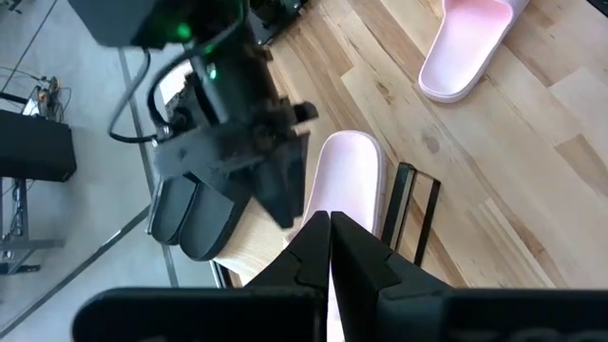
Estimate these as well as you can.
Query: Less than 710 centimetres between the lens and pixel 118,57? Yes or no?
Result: yes
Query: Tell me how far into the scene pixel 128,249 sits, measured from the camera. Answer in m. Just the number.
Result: 2.446
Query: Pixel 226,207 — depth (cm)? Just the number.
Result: 43.8
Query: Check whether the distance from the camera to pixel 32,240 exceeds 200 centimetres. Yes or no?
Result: yes
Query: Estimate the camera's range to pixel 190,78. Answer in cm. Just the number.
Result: 23.5
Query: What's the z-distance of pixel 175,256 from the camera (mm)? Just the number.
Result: 2120
